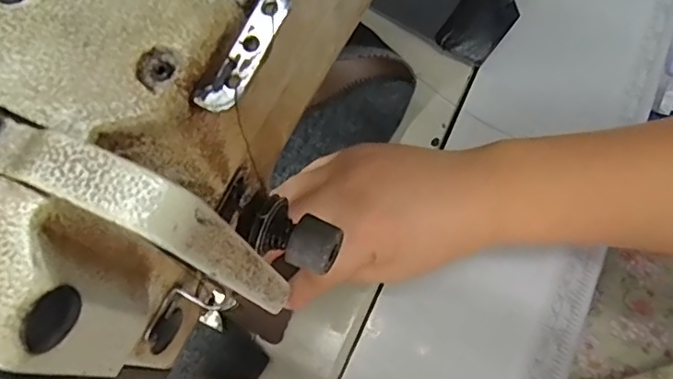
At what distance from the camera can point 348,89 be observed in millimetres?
365

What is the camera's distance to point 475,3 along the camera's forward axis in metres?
0.358

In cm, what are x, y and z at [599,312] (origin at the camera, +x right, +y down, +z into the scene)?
(22.3, 10.3, 45.7)

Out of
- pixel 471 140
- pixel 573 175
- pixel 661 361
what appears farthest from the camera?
pixel 661 361

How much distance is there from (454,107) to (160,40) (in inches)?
10.51

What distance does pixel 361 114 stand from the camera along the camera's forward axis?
0.357m

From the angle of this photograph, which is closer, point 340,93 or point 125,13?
point 125,13

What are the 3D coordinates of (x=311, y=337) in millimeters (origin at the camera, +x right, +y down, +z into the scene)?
(-13, 84, 319)

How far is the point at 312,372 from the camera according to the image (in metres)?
0.313

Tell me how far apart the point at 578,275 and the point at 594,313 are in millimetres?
153

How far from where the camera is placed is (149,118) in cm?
11.7

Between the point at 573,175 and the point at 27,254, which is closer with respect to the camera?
the point at 27,254

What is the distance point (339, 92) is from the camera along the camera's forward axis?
1.199ft

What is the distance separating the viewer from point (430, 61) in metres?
0.376

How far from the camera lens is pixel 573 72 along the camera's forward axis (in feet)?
1.209

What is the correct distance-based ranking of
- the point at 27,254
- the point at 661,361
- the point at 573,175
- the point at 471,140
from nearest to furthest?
1. the point at 27,254
2. the point at 573,175
3. the point at 471,140
4. the point at 661,361

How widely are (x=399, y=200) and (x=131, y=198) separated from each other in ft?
0.603

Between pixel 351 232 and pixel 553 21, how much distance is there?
8.70 inches

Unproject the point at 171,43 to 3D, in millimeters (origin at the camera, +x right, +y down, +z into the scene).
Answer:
(-35, -31, 120)

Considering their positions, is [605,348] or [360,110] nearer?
[360,110]

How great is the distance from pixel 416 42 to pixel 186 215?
311mm

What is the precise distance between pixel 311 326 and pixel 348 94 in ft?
0.488

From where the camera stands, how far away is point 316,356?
31.6 cm
